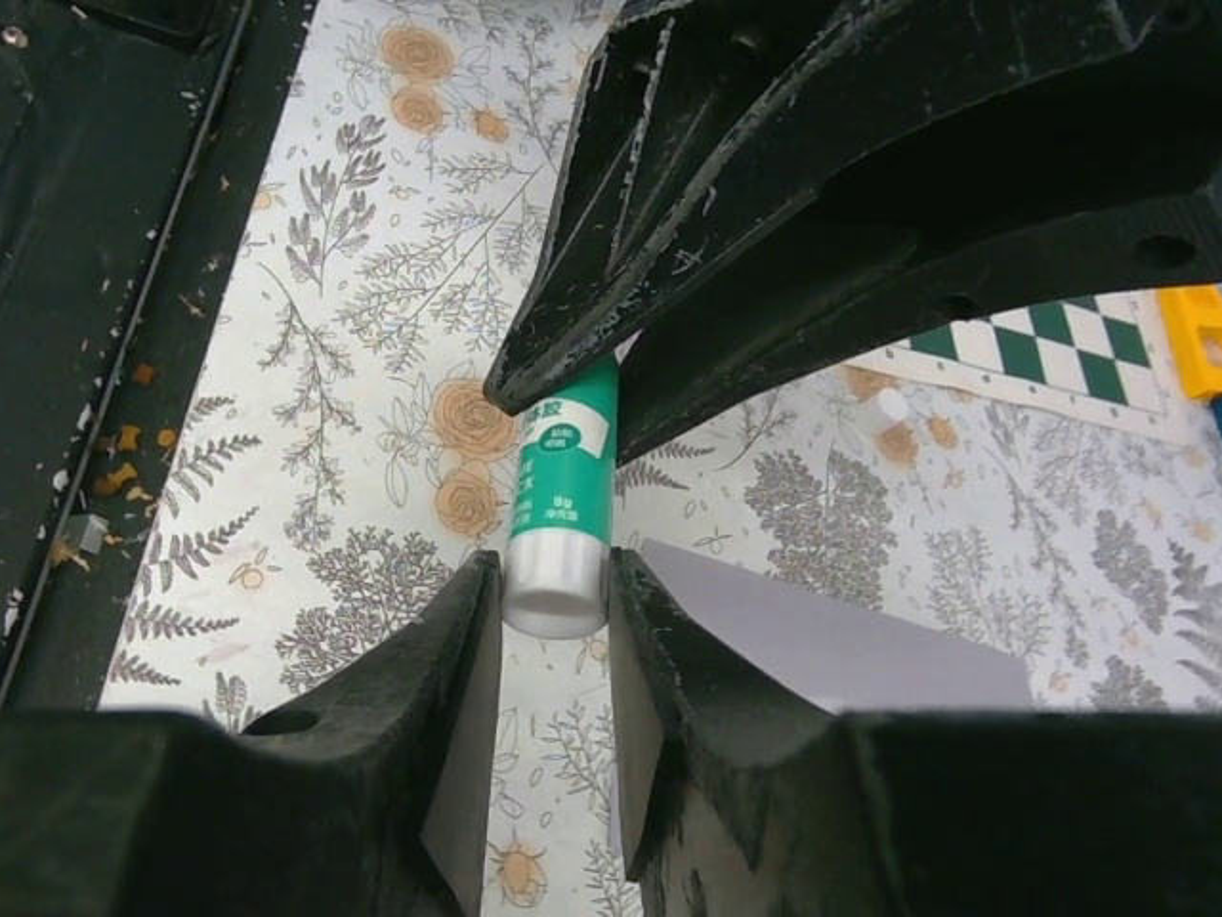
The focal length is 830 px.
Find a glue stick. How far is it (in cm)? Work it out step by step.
Location: (569, 425)
Edges: (552, 639), (567, 389)
Size in the image = √((567 - 552)² + (639 - 389)²) = 250 px
True size ≈ 4.8 cm
Depth = focal length · true size / size in the image = 830 · 4.8 / 250 = 15.9 cm
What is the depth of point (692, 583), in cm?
37.1
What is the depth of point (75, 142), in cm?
34.5
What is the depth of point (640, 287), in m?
0.143
